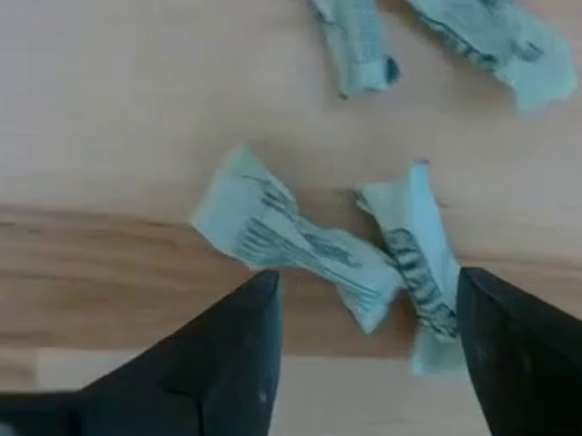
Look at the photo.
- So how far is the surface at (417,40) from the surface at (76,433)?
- About 4.7 inches.
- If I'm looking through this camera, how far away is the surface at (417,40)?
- About 5.1 inches.
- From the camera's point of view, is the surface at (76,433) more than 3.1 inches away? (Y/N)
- N.
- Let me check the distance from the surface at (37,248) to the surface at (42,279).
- About 0.3 inches.
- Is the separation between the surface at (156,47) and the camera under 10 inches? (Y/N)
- Y.
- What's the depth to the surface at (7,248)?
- About 5.2 inches.
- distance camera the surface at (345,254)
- About 5.0 inches.
